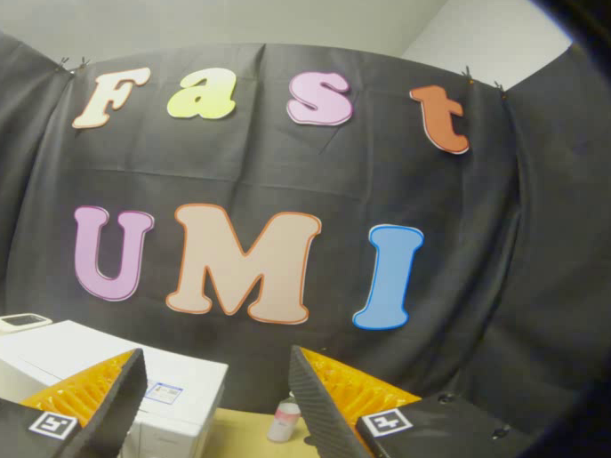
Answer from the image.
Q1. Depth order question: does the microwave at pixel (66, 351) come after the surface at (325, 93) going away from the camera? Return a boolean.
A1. false

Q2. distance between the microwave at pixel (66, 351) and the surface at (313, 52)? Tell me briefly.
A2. approx 113.3 cm

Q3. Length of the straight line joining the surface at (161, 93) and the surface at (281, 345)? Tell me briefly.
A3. Looks like 91.3 cm.

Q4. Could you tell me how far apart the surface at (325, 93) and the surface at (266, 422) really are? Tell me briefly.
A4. Somewhere around 105.6 cm.

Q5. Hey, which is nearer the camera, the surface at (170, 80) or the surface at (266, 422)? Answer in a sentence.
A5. The surface at (266, 422) is closest.

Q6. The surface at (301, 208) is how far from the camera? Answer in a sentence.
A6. Its depth is about 69.6 cm.

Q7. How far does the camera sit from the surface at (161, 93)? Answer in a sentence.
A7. The camera is 72.8 cm from the surface at (161, 93).

